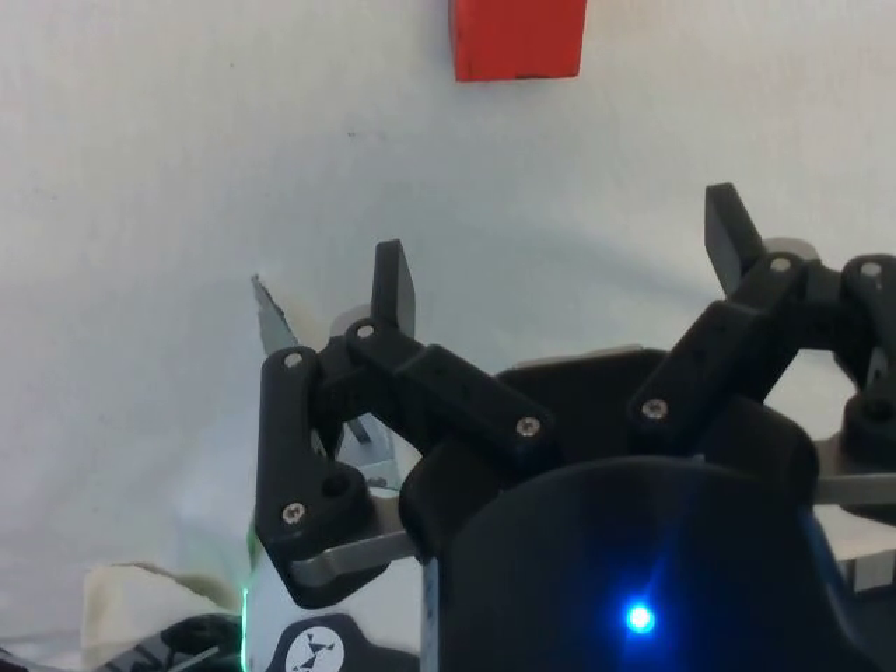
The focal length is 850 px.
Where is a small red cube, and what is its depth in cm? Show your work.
Pixel: (518, 38)
Edge pixels: (451, 41), (581, 41)
Size in pixels = 581 - 451 = 130 px
True size ≈ 5.0 cm
Distance from the camera = focal length · true size / size in pixels = 850 · 5.0 / 130 = 32.7 cm
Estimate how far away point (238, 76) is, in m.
0.381
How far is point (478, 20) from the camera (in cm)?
31.8
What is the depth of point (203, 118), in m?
0.394
